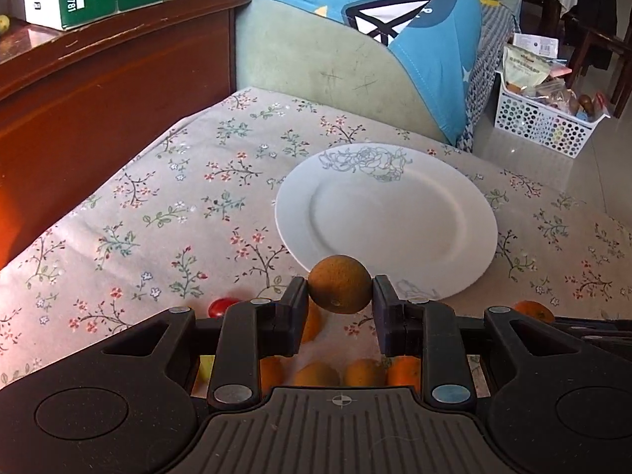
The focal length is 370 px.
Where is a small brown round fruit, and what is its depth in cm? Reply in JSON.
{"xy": [340, 284], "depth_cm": 14.1}
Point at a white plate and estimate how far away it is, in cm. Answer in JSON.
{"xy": [388, 215], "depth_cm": 34.6}
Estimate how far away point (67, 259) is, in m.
0.26
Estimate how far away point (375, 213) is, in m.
0.34
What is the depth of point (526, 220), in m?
0.36
